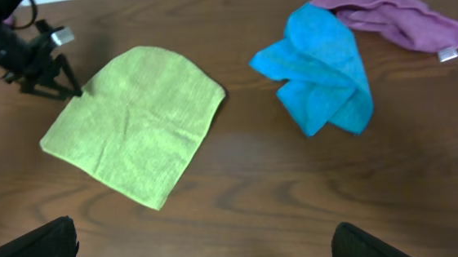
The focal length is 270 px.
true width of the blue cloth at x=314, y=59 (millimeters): 169
